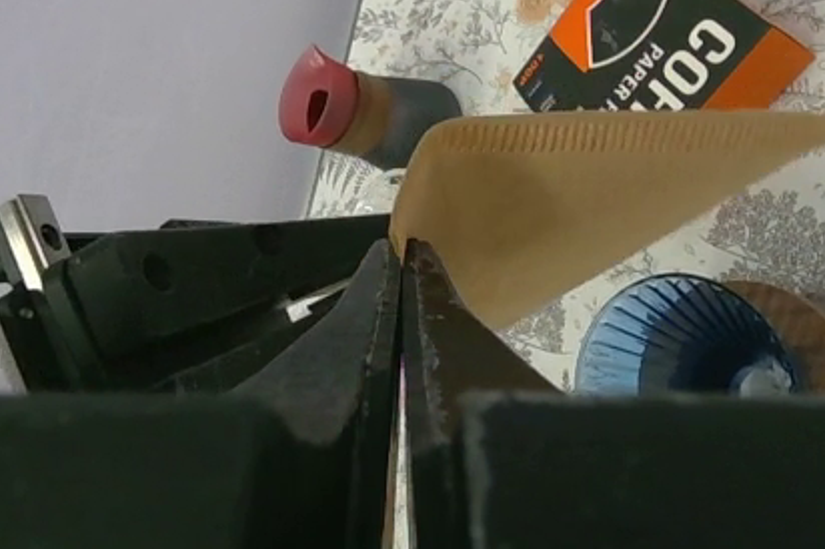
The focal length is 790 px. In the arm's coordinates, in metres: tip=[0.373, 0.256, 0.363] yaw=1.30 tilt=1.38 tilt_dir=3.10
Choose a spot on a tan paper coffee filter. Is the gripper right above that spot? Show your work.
Tan paper coffee filter: pixel (531, 203)
Where the gripper would land: (521, 290)
Gap right in the image ≈ 0.015 m
Gap up in the image ≈ 0.013 m
Image right, in the arm's axes = (cos(yaw), sin(yaw)) = (cos(1.30), sin(1.30)) = (0.267, 0.964)
Image up, in the arm's axes = (-sin(yaw), cos(yaw)) = (-0.964, 0.267)
Move = gap right × image right + gap up × image up = 0.015 × (0.267, 0.964) + 0.013 × (-0.964, 0.267) = (-0.009, 0.018) m
Goal = tip + move = (0.373, 0.256) + (-0.009, 0.018) = (0.364, 0.274) m
Length of the move = √((-0.009)² + 0.018²) = 0.02012 m
Lined up (within 0.02 m)? 0.02012 ≥ 0.02, so no
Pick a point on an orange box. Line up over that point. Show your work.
Orange box: pixel (651, 37)
Where the gripper would land: (521, 290)
Gap right in the image ≈ -0.097 m (as if seen from straight overhead; perspective puts the point's pixel right of the landing spot)
Gap up in the image ≈ 0.205 m
Image right, in the arm's axes = (cos(yaw), sin(yaw)) = (cos(1.30), sin(1.30)) = (0.267, 0.964)
Image up, in the arm's axes = (-sin(yaw), cos(yaw)) = (-0.964, 0.267)
Move = gap right × image right + gap up × image up = -0.097 × (0.267, 0.964) + 0.205 × (-0.964, 0.267) = (-0.224, -0.039) m
Goal = tip + move = (0.373, 0.256) + (-0.224, -0.039) = (0.149, 0.217) m
Length of the move = √((-0.224)² + (-0.039)²) = 0.227 m
Lined up to begin with (within 0.02 m)? 0.227 ≥ 0.02, so no
